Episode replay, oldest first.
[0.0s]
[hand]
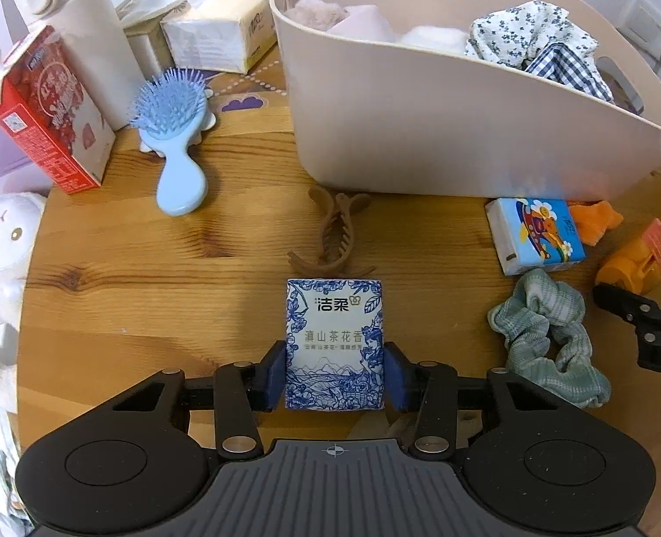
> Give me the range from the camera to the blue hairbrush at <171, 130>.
The depth is 19.5 centimetres.
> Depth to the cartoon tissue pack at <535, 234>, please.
17.7 centimetres from the camera.
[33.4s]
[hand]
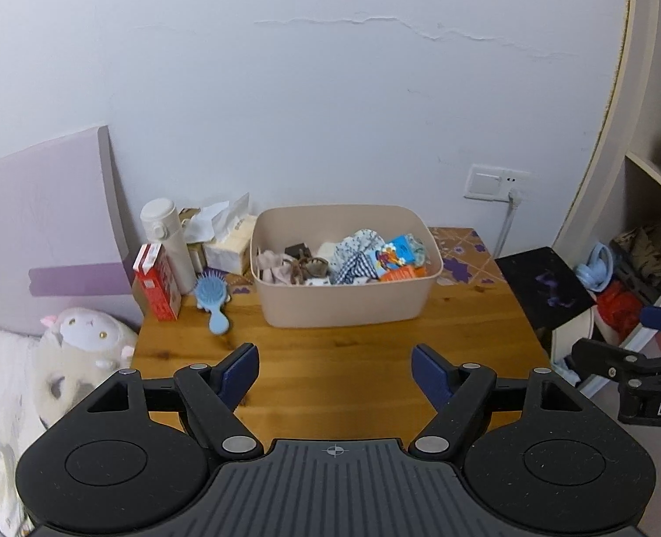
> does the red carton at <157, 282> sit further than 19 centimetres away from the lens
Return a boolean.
True
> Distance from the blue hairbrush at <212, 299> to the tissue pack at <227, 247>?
They're about 10.3 centimetres apart.
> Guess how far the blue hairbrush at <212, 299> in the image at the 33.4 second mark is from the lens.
The camera is 54.4 centimetres from the blue hairbrush at <212, 299> in the image at the 33.4 second mark.
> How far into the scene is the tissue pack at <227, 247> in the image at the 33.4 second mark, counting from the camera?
Depth: 58.4 centimetres.
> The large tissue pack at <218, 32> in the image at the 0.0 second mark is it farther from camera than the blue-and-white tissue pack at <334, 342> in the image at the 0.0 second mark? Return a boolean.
True
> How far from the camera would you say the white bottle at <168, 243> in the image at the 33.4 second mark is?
Depth: 49.3 centimetres.
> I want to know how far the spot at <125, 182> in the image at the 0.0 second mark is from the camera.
Roughly 20.7 centimetres from the viewpoint.
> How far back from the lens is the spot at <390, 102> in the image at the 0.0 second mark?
The camera is 11.5 centimetres from the spot at <390, 102> in the image at the 0.0 second mark.
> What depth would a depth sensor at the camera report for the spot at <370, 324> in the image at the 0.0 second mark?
Its depth is about 14.2 centimetres.
